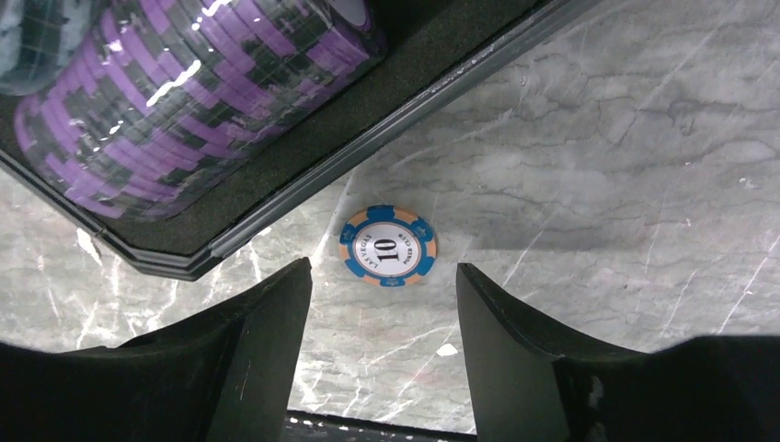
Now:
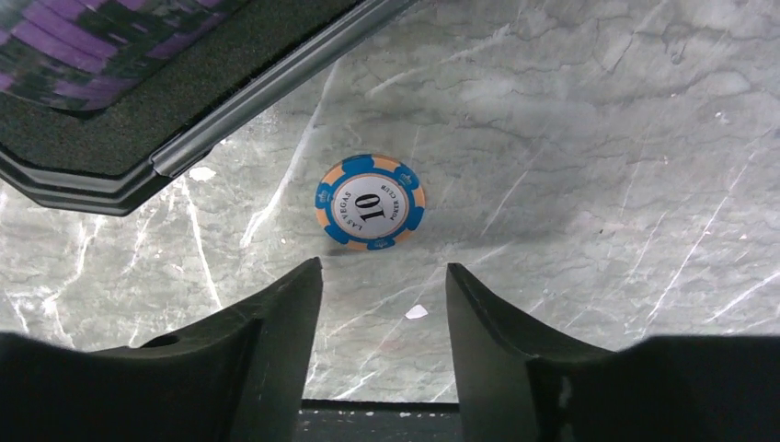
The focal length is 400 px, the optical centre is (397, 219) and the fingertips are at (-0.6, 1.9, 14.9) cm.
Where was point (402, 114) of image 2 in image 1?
[422, 184]
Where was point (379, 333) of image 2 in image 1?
[413, 366]
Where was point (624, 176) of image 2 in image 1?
[643, 236]
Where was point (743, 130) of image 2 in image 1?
[775, 194]
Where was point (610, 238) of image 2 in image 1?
[636, 294]
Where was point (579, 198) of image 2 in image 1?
[597, 255]
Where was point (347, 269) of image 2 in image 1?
[381, 309]
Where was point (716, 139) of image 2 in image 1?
[743, 203]
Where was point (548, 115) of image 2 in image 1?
[558, 183]
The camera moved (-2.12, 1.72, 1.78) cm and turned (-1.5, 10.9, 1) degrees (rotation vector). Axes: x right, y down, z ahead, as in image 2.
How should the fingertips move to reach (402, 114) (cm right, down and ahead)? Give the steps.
Same point in image 1: (422, 184)
Lens distortion: small
Without the rotation = (422, 184) rotated by (1.5, -10.9, -1) degrees = (345, 173)
Disparity in y = 173 − 114 = 59 px
Pixels from centre = 173 − 219 = -46 px
Depth = (focal length × move down − pixels from centre × move ahead) ÷ disparity = (400 × 1.72 − (-46) × 1.78) ÷ 59 = (688 − (-81.88)) ÷ 59 = 769.88 ÷ 59 = 13.0 cm
Right of the camera = (x − centre x) × depth ÷ focal length = (402 − 397) × 13.0 ÷ 400 = 0.2 cm
Down from the camera = (y − centre y) × depth ÷ focal length = (114 − 219) × 13.0 ÷ 400 = -3.4 cm
From the fingertips = (right, down, depth) − fingertips = (0.2, -3.4, 13.0) − (-0.6, 1.9, 14.9) = (0.8, -5.3, -1.9) cm
Between the fingers? no
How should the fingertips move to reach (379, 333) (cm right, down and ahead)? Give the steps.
Same point in image 1: (413, 366)
Lens distortion: small
Without the rotation = (413, 366) rotated by (1.5, -10.9, -1) degrees = (339, 356)
Disparity in x = 339 − 379 = -40 px
Pixels from centre = 339 − 397 = -58 px
Depth = (focal length × move right − pixels from centre × move ahead) ÷ disparity = (400 × (-2.12) − (-58) × 1.78) ÷ (-40) = (-848 − (-103.24)) ÷ (-40) = -744.76 ÷ (-40) = 18.6 cm
Right of the camera = (x − centre x) × depth ÷ focal length = (379 − 397) × 18.6 ÷ 400 = -0.8 cm
Down from the camera = (y − centre y) × depth ÷ focal length = (333 − 219) × 18.6 ÷ 400 = 5.3 cm
From the fingertips = (right, down, depth) − fingertips = (-0.8, 5.3, 18.6) − (-0.6, 1.9, 14.9) = (-0.2, 3.4, 3.7) cm
Between the fingers? no
